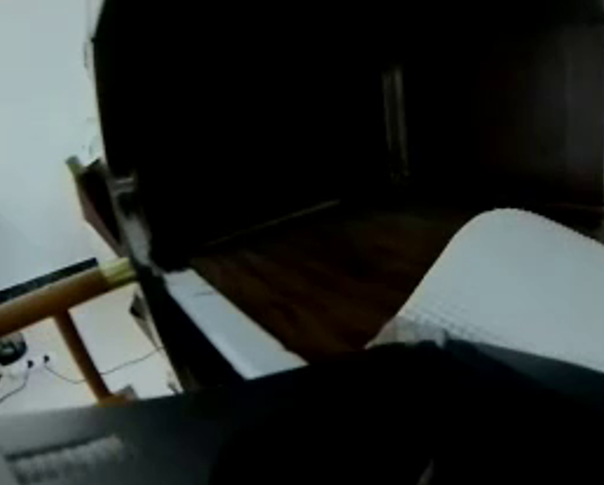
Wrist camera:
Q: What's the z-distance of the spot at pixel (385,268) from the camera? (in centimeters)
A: 29.8 cm
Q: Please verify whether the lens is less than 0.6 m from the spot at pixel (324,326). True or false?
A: true
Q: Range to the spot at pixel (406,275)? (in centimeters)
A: 28.0 cm
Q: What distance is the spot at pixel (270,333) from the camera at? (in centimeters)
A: 22.4 cm
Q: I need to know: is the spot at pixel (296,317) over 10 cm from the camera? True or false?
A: true
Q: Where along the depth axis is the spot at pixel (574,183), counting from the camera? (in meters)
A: 0.343 m
